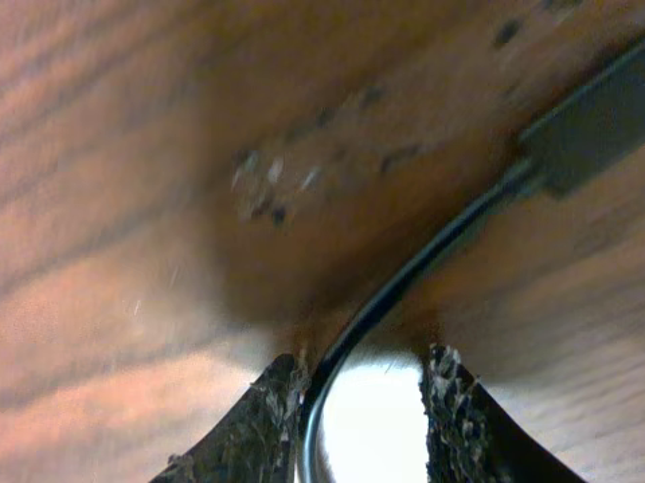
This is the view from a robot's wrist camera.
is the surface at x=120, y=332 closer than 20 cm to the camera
Yes.

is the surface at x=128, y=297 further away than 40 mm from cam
Yes.

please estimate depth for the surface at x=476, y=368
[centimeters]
Its depth is about 9.4 cm.

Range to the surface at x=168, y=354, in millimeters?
That's 105 mm.

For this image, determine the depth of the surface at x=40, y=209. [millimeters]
I'd say 99 mm.

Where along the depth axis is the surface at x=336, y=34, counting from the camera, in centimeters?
I'd say 8.0 cm.

